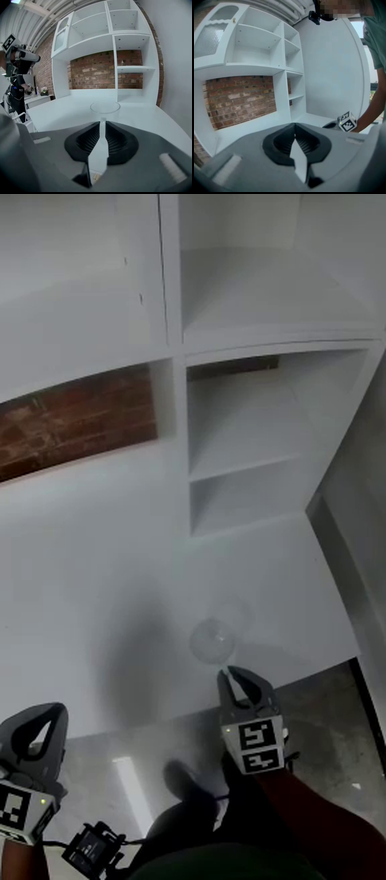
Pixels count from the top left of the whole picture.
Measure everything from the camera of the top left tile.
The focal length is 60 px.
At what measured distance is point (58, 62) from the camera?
2.001 feet

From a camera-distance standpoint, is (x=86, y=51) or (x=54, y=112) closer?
(x=54, y=112)

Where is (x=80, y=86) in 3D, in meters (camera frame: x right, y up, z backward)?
(-0.226, 0.135, -0.833)

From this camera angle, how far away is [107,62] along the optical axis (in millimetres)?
604

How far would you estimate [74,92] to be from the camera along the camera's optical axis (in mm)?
801

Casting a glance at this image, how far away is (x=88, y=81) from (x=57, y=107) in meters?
0.496

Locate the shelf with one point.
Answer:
(131, 69)

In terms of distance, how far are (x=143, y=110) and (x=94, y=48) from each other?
26.13 inches

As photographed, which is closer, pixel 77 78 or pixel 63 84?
pixel 63 84

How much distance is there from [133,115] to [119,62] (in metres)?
0.578

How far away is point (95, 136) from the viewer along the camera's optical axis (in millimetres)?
94

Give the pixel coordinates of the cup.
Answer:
(104, 107)

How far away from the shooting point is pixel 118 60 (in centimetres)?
54.8

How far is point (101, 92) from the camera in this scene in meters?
0.638

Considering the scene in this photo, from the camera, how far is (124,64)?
535mm

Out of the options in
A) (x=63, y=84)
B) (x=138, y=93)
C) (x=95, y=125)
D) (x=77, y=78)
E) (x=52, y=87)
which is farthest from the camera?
(x=52, y=87)

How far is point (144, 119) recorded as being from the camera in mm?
190

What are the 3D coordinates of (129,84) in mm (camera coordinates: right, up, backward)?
(378, 131, -574)

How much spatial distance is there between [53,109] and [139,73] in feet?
2.870
